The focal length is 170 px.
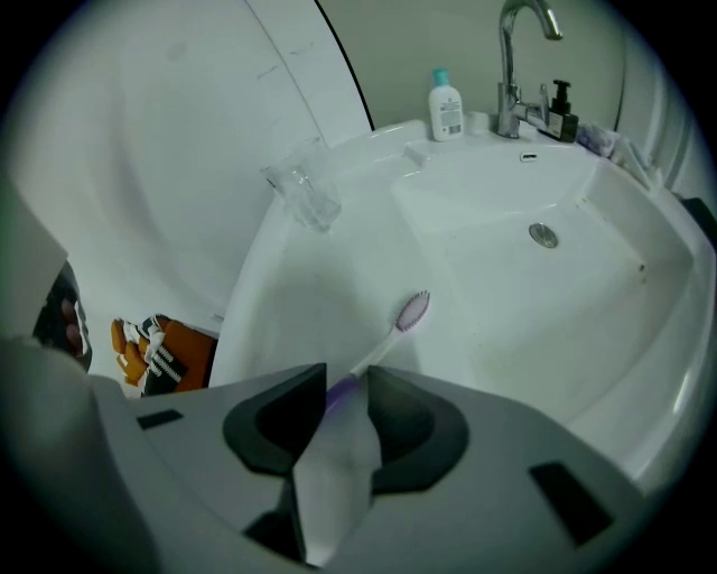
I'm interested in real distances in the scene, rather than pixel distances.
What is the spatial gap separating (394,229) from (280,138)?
0.972 ft

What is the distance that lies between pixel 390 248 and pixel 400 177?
149mm

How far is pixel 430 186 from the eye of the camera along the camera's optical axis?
0.781 feet

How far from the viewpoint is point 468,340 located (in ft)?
0.567

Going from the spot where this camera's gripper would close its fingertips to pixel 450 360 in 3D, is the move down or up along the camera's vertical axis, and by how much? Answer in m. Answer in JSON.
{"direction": "down", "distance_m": 0.029}

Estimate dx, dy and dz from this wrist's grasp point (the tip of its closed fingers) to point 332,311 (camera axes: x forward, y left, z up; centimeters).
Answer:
(4.1, 0.9, 3.1)

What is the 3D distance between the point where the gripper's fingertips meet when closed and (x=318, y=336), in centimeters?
3.7

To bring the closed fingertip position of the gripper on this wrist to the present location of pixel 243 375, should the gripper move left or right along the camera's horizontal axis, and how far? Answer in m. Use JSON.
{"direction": "left", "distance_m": 0.089}

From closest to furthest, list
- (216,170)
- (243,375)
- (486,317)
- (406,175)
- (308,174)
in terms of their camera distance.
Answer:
(243,375) < (308,174) < (486,317) < (406,175) < (216,170)

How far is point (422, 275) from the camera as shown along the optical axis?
0.141m

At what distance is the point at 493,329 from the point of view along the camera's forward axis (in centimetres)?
17.2

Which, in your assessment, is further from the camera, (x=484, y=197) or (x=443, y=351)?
(x=484, y=197)

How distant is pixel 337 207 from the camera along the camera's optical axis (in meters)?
0.221

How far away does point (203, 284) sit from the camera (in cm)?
59.4

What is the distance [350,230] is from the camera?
201 mm

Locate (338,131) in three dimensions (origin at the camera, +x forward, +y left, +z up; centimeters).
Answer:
(25.4, 2.2, 29.2)

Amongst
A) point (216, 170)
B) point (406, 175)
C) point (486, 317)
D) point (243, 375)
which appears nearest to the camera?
point (243, 375)

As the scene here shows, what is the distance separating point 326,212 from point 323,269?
0.265ft

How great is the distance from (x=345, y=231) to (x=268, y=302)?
12.2 cm

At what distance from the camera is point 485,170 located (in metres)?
0.209

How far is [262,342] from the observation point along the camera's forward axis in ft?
0.476

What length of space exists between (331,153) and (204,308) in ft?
3.250

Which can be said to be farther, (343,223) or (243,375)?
(343,223)

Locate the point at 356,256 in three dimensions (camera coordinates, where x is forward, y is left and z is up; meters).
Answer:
(0.176, -0.006, 0.031)

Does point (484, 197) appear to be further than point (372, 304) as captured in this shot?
Yes

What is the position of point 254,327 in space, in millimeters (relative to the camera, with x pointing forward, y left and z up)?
(155, 96, -42)

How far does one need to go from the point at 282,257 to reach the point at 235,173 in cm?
28.2
